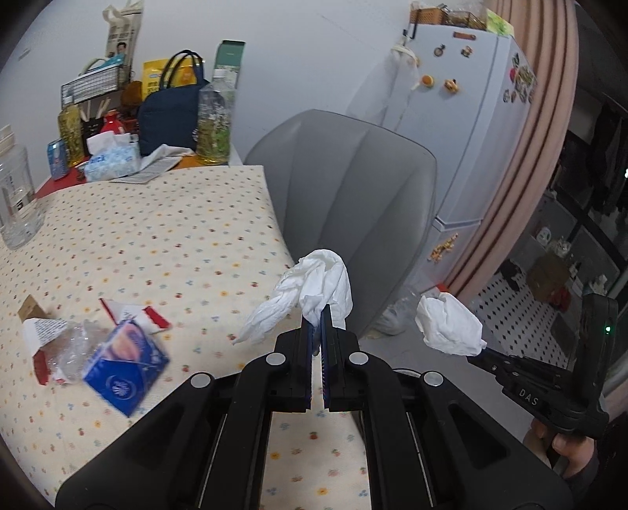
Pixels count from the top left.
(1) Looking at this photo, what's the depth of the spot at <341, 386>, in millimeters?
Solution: About 66 mm
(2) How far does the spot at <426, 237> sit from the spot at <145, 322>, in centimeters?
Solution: About 44.0 cm
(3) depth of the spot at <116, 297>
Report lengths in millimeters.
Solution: About 203 mm
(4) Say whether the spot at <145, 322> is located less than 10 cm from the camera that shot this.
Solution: Nope
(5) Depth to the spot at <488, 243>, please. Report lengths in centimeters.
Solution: About 105.8 cm
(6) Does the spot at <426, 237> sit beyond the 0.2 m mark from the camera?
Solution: Yep
